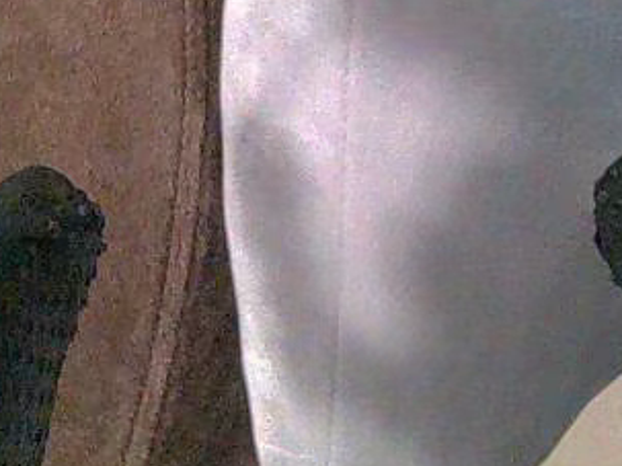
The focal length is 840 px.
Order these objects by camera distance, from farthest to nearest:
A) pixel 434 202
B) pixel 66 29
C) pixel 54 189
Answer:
pixel 66 29, pixel 434 202, pixel 54 189

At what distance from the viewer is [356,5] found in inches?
5.24

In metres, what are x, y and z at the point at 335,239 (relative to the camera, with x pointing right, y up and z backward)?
(0.004, -0.001, -0.156)

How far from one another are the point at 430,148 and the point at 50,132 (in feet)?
0.298

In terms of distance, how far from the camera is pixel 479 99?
13.8 cm

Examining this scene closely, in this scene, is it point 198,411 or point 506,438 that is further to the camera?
point 198,411

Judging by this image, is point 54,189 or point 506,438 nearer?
point 54,189

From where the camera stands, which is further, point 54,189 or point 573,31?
point 573,31

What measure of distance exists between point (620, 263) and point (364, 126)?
0.055 meters

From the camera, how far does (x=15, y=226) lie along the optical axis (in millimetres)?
86

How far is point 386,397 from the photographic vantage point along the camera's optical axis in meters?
0.174

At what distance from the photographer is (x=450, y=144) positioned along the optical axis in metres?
0.143

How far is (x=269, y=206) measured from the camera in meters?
0.160

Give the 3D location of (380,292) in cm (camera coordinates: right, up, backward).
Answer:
(1.3, -1.1, -16.1)

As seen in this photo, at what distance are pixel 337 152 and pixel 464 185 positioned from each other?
2.3cm

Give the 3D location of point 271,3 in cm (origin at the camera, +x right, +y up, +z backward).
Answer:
(-0.7, 4.0, -14.2)

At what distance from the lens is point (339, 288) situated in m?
0.161

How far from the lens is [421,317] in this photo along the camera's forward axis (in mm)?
164

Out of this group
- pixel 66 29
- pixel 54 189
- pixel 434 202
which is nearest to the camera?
pixel 54 189

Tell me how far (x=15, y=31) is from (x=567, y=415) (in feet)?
0.482

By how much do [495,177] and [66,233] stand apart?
3.12 inches

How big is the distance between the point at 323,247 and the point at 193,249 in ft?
0.189

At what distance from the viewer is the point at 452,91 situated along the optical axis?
5.43 inches
